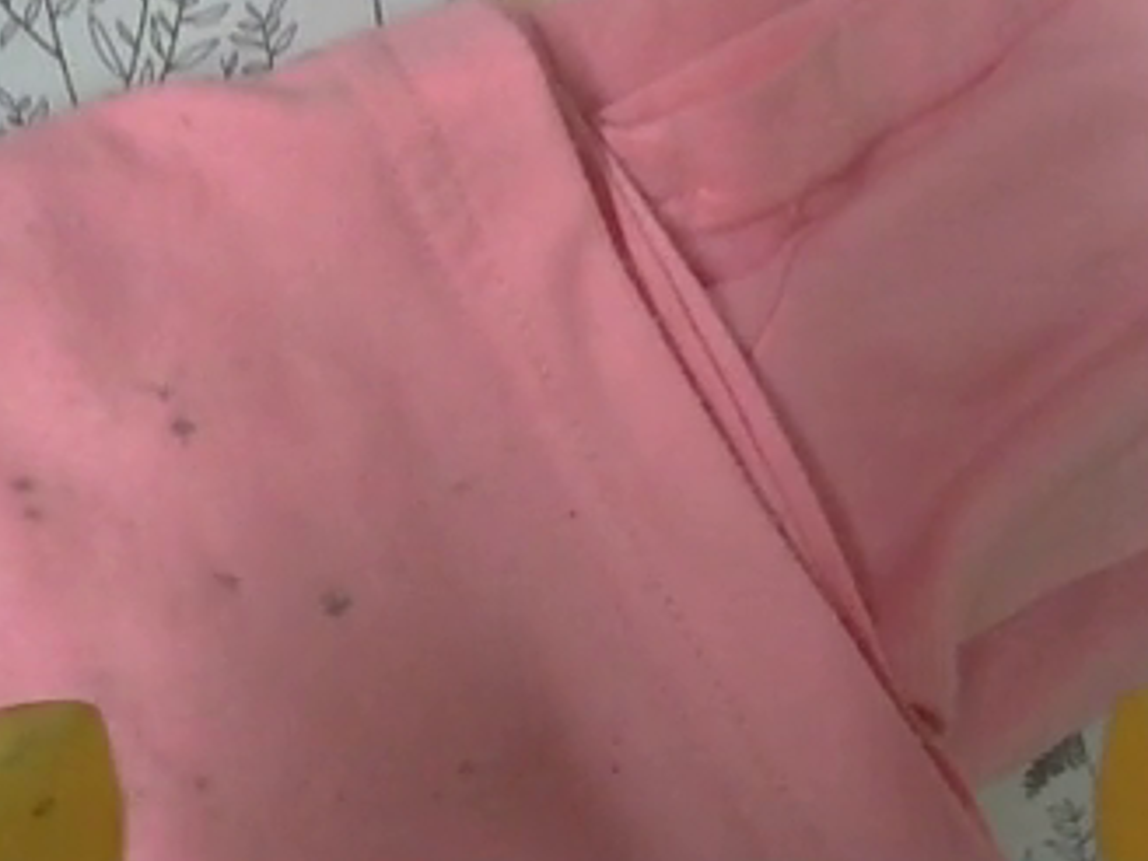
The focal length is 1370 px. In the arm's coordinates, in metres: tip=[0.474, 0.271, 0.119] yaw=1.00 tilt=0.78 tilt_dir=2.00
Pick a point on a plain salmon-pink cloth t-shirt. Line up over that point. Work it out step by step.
Plain salmon-pink cloth t-shirt: pixel (572, 460)
Where the gripper would land: (283, 656)
Gap right in the picture ≈ 0.037 m
Gap up in the picture ≈ 0.024 m
Picture right, in the arm's axes = (cos(yaw), sin(yaw)) = (cos(1.00), sin(1.00)) = (0.540, 0.841)
Picture up, in the arm's axes = (-sin(yaw), cos(yaw)) = (-0.841, 0.540)
Move = gap right * picture right + gap up * picture up = 0.037 * (0.540, 0.841) + 0.024 * (-0.841, 0.540) = (0.000, 0.044) m
Target = tip + move = (0.474, 0.271) + (0.000, 0.044) = (0.474, 0.315) m
Distance to move = sqrt(0.000^2 + 0.044^2) = 0.044 m
Lined up before the move (within 0.02 m)? 0.044 >= 0.02, so no
